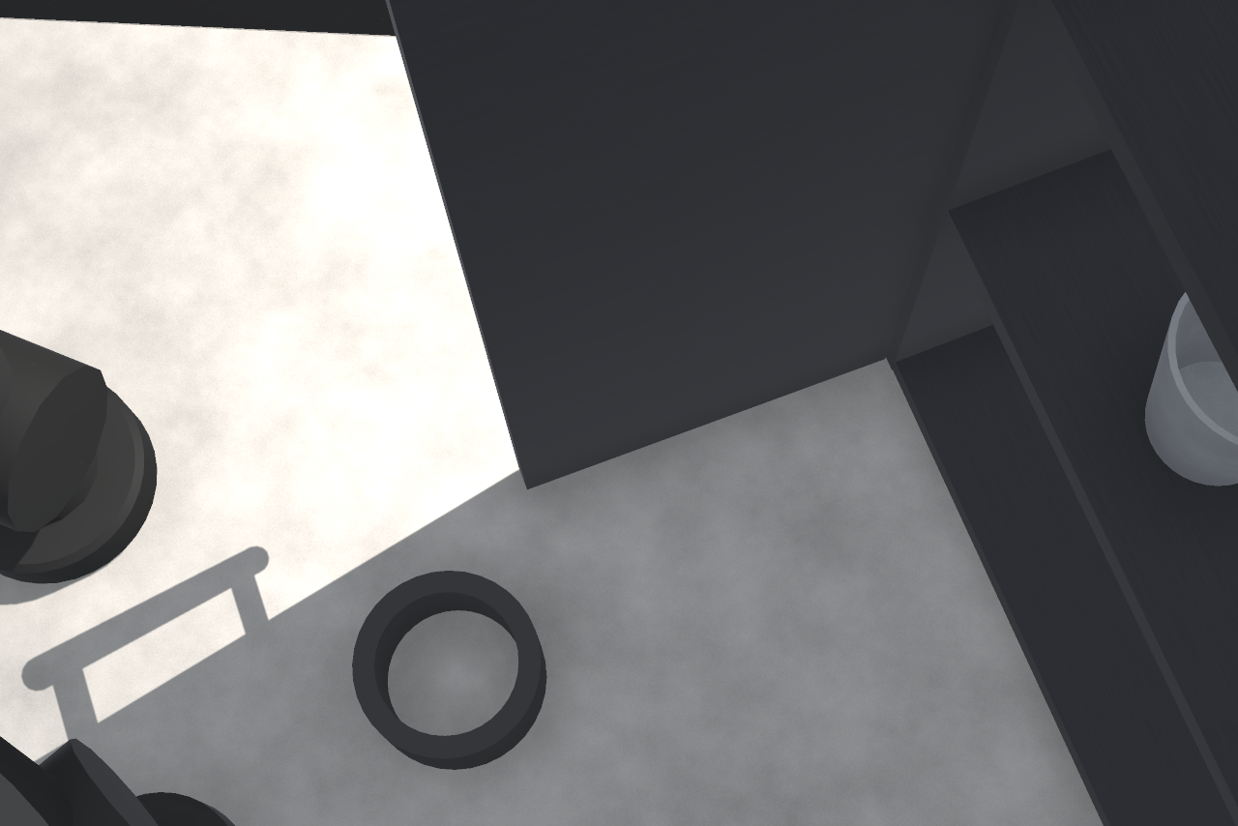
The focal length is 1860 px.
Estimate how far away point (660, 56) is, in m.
0.63
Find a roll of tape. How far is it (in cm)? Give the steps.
Pixel: (412, 611)
Edge pixels: (381, 599), (521, 739)
Size in pixels = sqrt((521 - 381)^2 + (739 - 599)^2) = 198 px
True size: about 10.5 cm
Depth = focal length * true size / size in pixels = 1860 * 10.5 / 198 = 98.6 cm
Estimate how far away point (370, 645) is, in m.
0.98
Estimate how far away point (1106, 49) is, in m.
0.64
